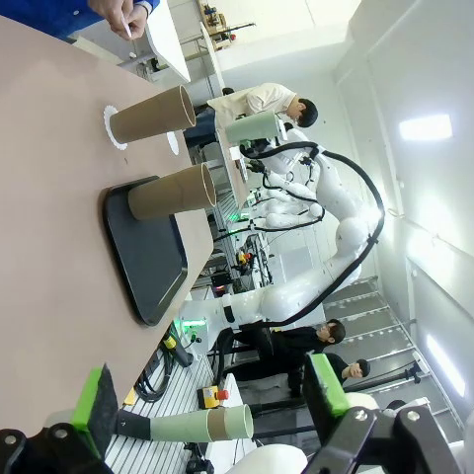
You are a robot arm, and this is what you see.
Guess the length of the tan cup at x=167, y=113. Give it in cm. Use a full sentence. Measured end to end, the tan cup at x=167, y=113 is approximately 16.5 centimeters.
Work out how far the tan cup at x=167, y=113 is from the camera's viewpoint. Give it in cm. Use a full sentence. The distance from the camera to the tan cup at x=167, y=113 comes out to 63.2 centimeters.
